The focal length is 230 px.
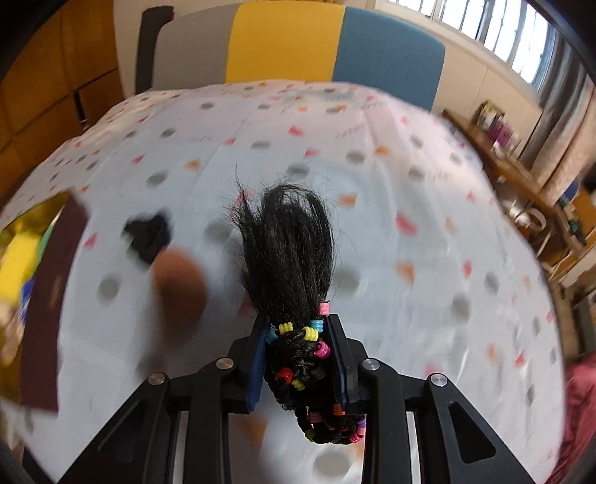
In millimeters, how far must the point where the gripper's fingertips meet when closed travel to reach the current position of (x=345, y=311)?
84

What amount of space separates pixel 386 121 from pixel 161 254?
42.9cm

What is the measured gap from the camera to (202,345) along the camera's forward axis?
0.169 metres

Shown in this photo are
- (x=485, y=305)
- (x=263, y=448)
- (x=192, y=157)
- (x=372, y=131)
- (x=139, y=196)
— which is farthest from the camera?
(x=372, y=131)

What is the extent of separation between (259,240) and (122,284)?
0.562 ft

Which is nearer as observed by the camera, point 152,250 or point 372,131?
point 152,250

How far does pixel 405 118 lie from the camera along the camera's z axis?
371mm

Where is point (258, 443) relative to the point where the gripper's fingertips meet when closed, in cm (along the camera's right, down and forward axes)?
(-3.0, 10.3, 0.2)

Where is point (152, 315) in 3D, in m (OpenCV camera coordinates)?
(-0.130, 0.050, 0.174)

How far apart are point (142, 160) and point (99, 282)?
234 mm

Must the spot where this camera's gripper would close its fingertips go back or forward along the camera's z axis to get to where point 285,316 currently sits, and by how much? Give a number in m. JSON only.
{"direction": "back", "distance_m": 0.021}

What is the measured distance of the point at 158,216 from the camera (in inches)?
7.60

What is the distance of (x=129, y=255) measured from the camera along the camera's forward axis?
0.201m

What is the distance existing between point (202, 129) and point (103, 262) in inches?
12.35

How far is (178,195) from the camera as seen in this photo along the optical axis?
253 millimetres

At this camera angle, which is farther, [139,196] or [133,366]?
[139,196]

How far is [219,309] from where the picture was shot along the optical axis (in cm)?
18.8

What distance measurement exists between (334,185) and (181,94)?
58.5cm

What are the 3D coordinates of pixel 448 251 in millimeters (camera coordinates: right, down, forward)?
(190, -11, 242)

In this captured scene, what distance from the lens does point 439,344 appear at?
0.186 meters

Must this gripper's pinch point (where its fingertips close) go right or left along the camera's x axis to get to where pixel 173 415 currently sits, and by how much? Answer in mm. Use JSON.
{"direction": "left", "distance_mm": 43}

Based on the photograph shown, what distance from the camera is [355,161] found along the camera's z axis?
319mm

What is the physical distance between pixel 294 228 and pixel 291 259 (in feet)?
0.061

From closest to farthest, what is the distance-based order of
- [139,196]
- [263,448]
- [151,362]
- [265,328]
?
[265,328] < [263,448] < [151,362] < [139,196]

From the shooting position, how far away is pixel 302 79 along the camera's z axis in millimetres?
598

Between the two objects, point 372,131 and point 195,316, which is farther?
point 372,131

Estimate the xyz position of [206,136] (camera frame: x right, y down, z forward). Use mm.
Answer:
(-164, -225, 351)
